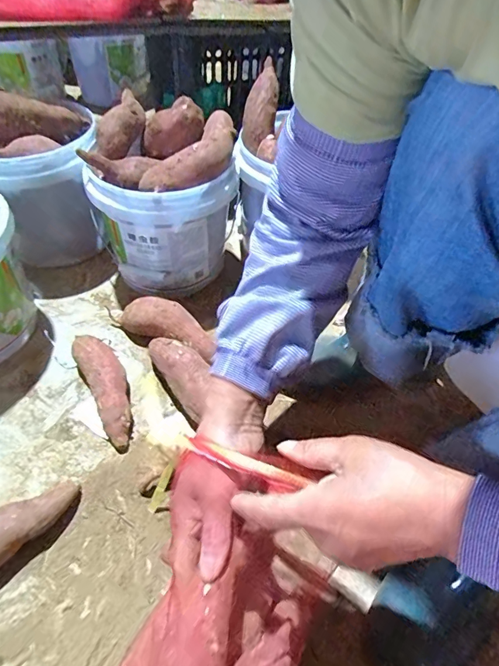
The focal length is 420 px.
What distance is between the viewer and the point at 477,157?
8.76 inches

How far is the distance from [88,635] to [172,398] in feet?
0.822

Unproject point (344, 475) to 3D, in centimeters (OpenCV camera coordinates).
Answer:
(5.8, 8.7, 25.8)

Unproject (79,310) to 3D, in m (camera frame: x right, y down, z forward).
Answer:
(-0.261, -0.035, 0.643)

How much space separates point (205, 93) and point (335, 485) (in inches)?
27.51

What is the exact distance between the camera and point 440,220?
0.844 feet

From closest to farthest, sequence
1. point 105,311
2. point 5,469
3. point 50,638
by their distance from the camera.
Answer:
point 50,638 < point 5,469 < point 105,311

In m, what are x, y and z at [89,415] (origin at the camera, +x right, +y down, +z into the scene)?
(-0.199, 0.102, 0.525)

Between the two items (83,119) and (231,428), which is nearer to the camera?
(231,428)

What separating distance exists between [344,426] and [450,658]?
0.254 meters

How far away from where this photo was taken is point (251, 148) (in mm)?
608

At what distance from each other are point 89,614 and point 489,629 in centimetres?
36.9

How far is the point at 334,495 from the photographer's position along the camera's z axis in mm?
250

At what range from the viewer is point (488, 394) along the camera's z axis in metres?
0.534

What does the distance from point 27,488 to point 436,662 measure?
1.443 feet

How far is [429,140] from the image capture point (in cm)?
23.8

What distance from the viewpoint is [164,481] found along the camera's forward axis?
422mm

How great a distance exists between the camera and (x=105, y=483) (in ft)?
1.550

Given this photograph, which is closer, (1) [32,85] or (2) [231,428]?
(2) [231,428]

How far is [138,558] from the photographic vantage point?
426 mm

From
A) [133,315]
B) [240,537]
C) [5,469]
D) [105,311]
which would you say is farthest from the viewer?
[105,311]

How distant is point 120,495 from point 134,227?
0.328m

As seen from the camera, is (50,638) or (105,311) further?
(105,311)
